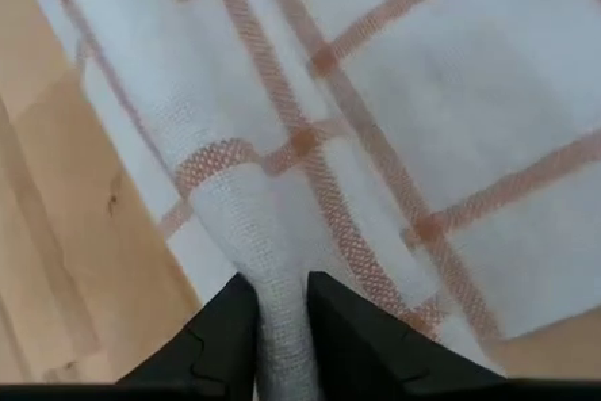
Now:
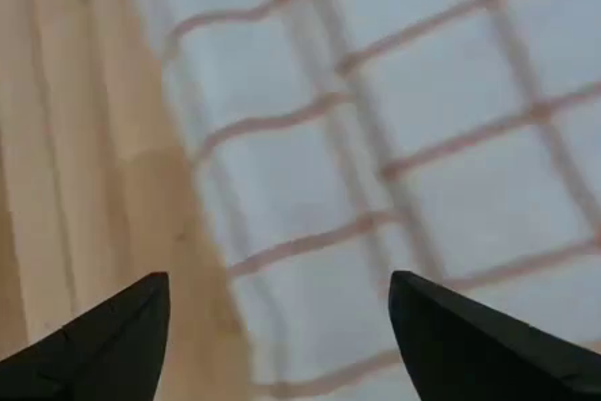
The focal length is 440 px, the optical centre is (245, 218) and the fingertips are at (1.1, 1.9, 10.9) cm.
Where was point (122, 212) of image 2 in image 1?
[33, 189]
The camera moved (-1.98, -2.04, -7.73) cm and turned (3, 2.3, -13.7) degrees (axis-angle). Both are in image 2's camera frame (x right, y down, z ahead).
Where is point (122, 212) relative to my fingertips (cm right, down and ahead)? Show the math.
Same point in image 1: (33, 189)
Lens distortion: small
With the camera's turn undone = (33, 189) rotated by (-3, -2.3, 13.7) degrees = (23, 159)
Parallax in x = 23 − 122 = -99 px
Pixels from centre = 23 − 245 = -222 px
Depth = (focal length × move right − pixels from centre × move ahead) / parallax = (440 × (-1.98) − (-222) × (-7.73)) / (-99) = (-871.2 − 1716.06) / (-99) = -2587.26 / (-99) = 26.1 cm
Right of the camera = (x − centre x) × depth / focal length = (122 − 245) × 26.1 / 440 = -7.3 cm
Down from the camera = (y − centre y) × depth / focal length = (212 − 218) × 26.1 / 440 = -0.4 cm
Offset = (right, down, depth) − fingertips = (-7.3, -0.4, 26.1) − (1.1, 1.9, 10.9) = (-8.4, -2.3, 15.2) cm
If I closed now, would that point be between the fingertips? no
